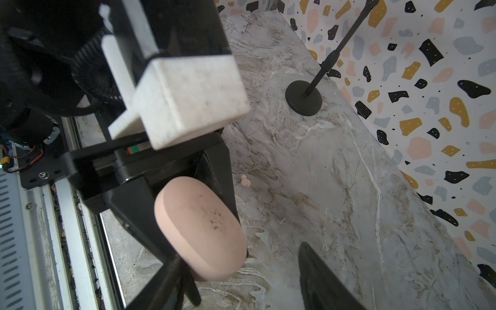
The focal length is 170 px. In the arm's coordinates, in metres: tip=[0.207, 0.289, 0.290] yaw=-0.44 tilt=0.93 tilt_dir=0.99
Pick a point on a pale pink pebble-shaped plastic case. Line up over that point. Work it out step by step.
Pale pink pebble-shaped plastic case: at (198, 230)
Where the gripper would land: (240, 252)
Offset right in the picture ≈ -0.024 m
Offset up in the picture ≈ 0.010 m
Picture right, in the arm's axes = (cos(yaw), sin(yaw)) = (cos(-0.44), sin(-0.44)) = (0.905, -0.426)
Picture up, in the arm's axes = (-sin(yaw), cos(yaw)) = (0.426, 0.905)
Move = offset right * picture right + offset up * picture up = -0.024 * (0.905, -0.426) + 0.010 * (0.426, 0.905) = (-0.017, 0.019) m
Target = tip + move = (0.207, 0.289) + (-0.017, 0.019) = (0.190, 0.308) m
Length of the move = sqrt((-0.017)^2 + 0.019^2) = 0.025 m
Lined up to begin with (within 0.02 m)? 0.025 >= 0.02, so no
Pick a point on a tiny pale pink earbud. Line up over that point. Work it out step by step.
Tiny pale pink earbud: at (245, 181)
Where the gripper would land: (240, 252)
Offset right in the picture ≈ 0.056 m
Offset up in the picture ≈ 0.120 m
Picture right, in the arm's axes = (cos(yaw), sin(yaw)) = (cos(-0.44), sin(-0.44)) = (0.905, -0.426)
Picture up, in the arm's axes = (-sin(yaw), cos(yaw)) = (0.426, 0.905)
Move = offset right * picture right + offset up * picture up = 0.056 * (0.905, -0.426) + 0.120 * (0.426, 0.905) = (0.102, 0.085) m
Target = tip + move = (0.207, 0.289) + (0.102, 0.085) = (0.309, 0.374) m
Length of the move = sqrt(0.102^2 + 0.085^2) = 0.133 m
Lined up to begin with (within 0.02 m)? 0.133 >= 0.02, so no
